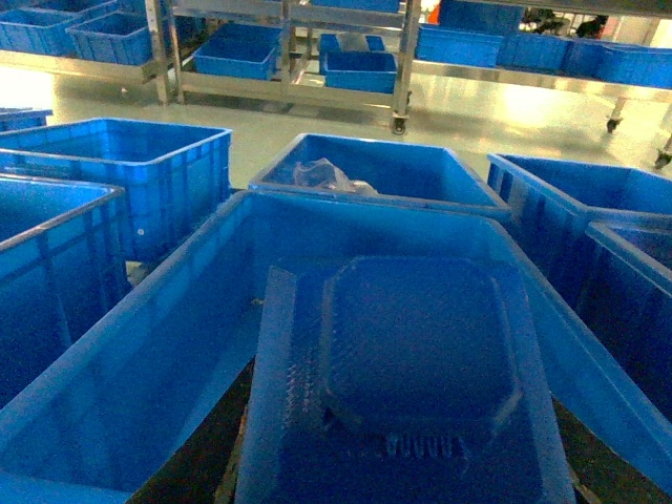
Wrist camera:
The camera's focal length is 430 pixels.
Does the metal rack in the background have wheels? Yes, small caster wheels can be seen beneath it.
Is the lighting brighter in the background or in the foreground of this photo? The background is brighter, while the foreground is darker.
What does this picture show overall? It shows many blue bins in an indoor space, some on the floor and others on metal racks behind, with a dark blue object up close in front.
Can you tell how far the surface at (464, 224) is from the camera, in centimetres? 53.3 centimetres
